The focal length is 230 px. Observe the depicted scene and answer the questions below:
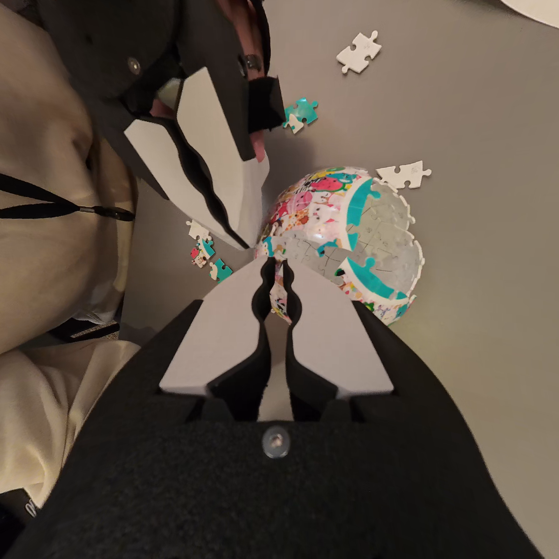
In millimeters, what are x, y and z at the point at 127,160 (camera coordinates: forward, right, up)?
(140, -91, 71)

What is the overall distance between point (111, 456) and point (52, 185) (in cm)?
37.0

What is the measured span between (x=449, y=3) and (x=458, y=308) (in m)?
0.269

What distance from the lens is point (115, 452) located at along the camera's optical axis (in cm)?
5.0

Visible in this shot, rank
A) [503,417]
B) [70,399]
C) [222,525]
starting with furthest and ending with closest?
[70,399], [503,417], [222,525]

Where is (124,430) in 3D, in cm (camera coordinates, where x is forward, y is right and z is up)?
(5.4, -3.6, -3.5)

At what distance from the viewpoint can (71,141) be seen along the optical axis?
0.987 feet

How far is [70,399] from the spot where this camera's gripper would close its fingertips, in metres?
0.295

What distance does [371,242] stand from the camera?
5.11 inches

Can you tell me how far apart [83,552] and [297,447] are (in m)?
0.037

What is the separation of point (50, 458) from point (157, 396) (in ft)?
0.929

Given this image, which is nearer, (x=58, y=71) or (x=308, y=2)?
(x=308, y=2)

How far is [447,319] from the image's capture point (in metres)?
0.233

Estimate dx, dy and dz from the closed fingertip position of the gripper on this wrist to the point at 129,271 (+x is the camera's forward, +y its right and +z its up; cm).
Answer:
(20.1, -21.9, 0.2)

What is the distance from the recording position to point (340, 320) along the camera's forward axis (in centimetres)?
8.5

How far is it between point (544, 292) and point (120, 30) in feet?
1.123

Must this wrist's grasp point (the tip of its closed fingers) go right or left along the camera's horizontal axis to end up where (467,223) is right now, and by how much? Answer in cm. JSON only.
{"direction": "right", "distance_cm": 17.5}

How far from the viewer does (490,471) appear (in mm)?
238

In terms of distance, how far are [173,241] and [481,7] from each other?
0.378 metres

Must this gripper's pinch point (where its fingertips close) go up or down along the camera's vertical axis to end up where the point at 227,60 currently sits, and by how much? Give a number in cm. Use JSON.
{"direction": "up", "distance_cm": 8.4}

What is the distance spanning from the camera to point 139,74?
0.110 m

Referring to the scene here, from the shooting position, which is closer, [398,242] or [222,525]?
[222,525]

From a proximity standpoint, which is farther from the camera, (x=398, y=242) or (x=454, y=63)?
(x=454, y=63)

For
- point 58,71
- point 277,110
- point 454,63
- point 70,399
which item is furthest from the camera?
point 58,71

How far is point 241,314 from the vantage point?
86 millimetres

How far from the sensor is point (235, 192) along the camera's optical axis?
134 millimetres

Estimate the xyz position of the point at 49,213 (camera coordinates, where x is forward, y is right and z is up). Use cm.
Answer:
(27.4, -26.9, 7.7)
